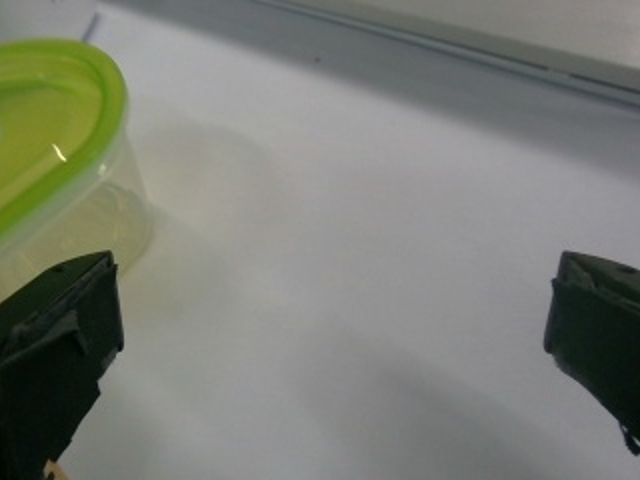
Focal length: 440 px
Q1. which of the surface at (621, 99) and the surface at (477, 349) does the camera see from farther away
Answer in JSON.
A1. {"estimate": "surface at (621, 99)"}

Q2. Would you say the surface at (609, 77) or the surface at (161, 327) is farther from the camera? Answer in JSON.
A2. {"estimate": "surface at (609, 77)"}

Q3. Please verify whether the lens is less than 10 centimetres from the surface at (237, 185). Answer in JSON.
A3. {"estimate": false}

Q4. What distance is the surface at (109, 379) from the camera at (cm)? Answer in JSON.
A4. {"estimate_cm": 14.4}

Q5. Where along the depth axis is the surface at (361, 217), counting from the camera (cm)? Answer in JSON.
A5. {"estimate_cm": 17.3}

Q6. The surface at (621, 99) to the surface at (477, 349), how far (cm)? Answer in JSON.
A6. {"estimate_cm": 13.3}

